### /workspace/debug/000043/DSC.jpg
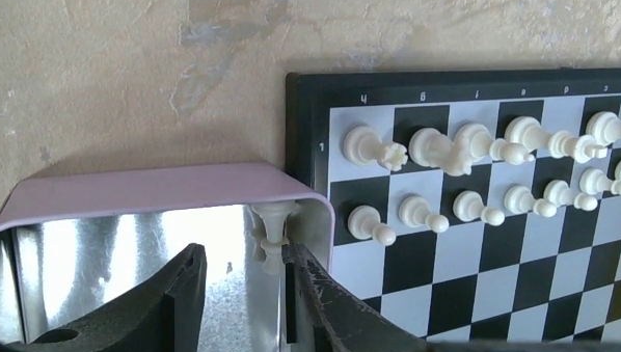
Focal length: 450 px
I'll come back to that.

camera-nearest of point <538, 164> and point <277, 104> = point <277, 104>
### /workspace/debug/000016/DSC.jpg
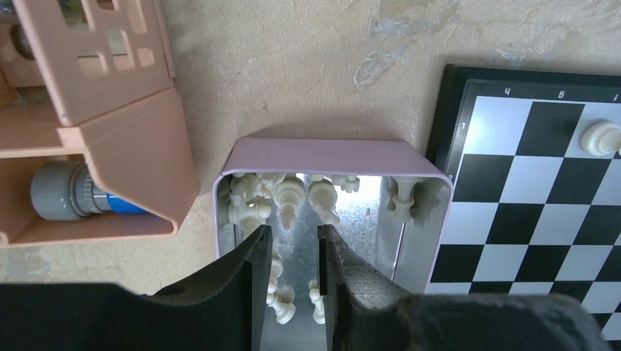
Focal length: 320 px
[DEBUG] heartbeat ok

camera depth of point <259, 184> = 0.163 m
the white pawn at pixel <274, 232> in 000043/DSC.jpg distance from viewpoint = 0.198 m
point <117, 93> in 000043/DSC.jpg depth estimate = 0.168 m
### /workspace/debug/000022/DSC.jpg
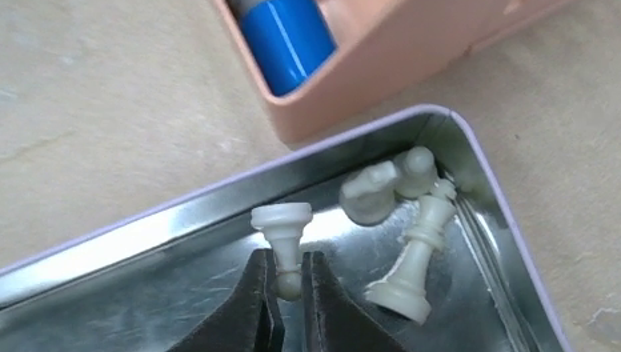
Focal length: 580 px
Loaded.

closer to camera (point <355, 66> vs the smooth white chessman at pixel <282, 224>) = the smooth white chessman at pixel <282, 224>
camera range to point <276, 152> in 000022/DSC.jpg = 0.203 m
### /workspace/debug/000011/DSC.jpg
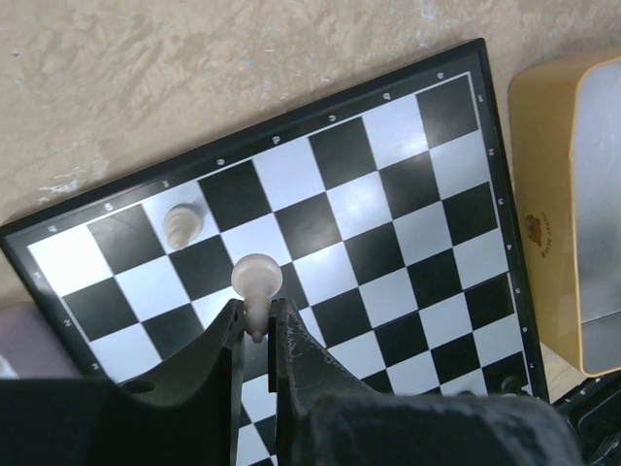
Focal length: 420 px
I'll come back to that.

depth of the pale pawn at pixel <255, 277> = 0.150 m
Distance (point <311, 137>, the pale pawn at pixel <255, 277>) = 0.102 m
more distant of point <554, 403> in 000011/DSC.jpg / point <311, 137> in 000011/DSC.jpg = point <554, 403> in 000011/DSC.jpg
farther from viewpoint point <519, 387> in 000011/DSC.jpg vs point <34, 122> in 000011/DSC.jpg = point <519, 387> in 000011/DSC.jpg
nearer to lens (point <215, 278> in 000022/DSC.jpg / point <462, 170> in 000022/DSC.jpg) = point <462, 170> in 000022/DSC.jpg
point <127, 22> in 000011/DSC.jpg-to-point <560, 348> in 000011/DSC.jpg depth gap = 0.077 m
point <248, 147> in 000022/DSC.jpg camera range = 0.204 m
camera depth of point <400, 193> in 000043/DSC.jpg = 0.219 m
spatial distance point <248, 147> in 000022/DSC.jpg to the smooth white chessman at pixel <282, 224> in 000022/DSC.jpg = 0.073 m
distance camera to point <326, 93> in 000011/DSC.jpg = 0.235 m
